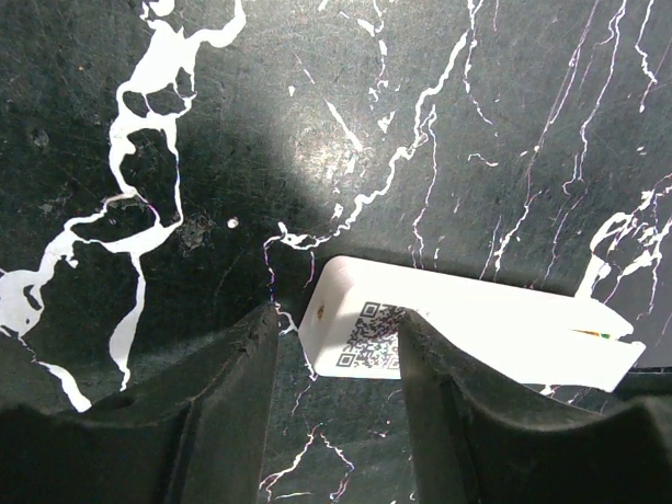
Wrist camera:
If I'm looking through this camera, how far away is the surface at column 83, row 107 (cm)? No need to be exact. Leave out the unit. 11
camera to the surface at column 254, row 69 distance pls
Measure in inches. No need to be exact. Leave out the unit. 5
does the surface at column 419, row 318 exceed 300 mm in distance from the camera Nope
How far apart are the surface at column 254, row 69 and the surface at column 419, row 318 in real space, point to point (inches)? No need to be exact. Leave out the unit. 3
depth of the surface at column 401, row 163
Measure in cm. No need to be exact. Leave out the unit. 14
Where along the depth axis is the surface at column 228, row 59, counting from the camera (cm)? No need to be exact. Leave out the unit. 11
